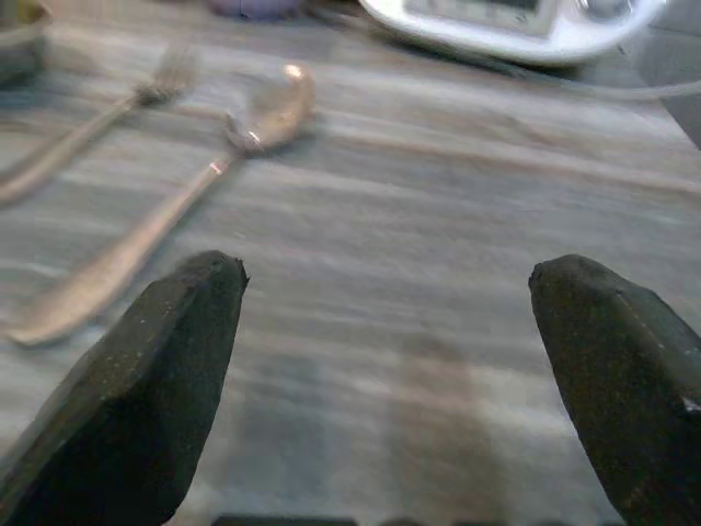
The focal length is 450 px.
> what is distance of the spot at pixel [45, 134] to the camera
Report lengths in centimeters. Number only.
22.1
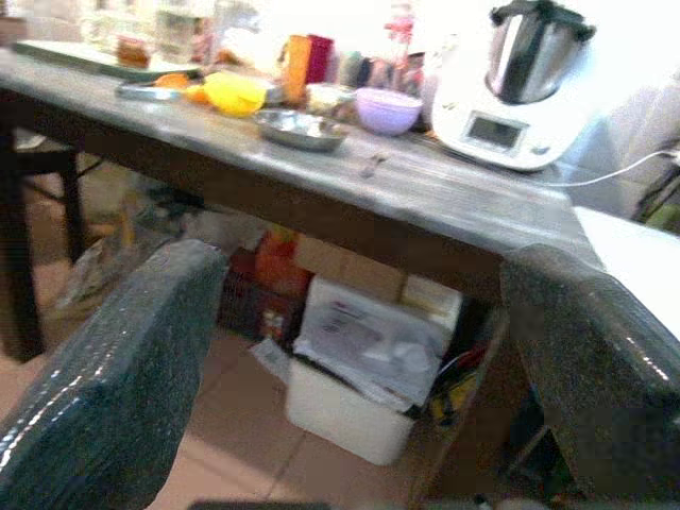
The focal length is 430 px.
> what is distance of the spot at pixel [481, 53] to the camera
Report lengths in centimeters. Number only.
88.3
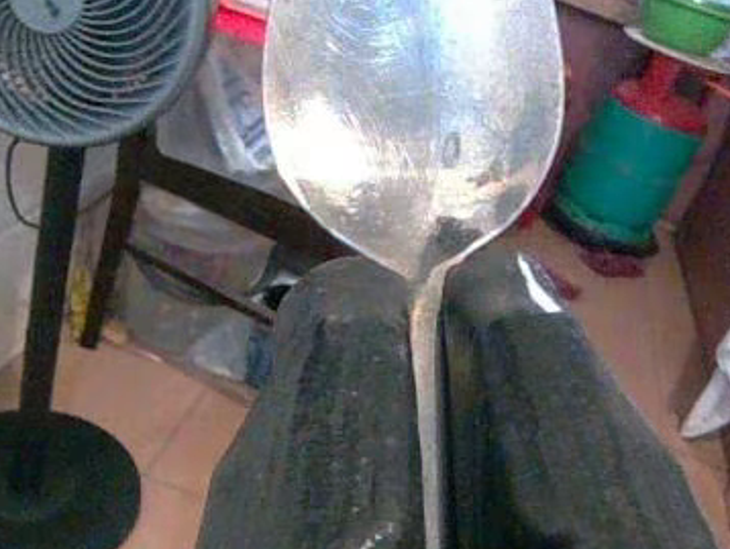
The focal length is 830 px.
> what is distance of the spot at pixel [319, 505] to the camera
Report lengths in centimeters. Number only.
5.8
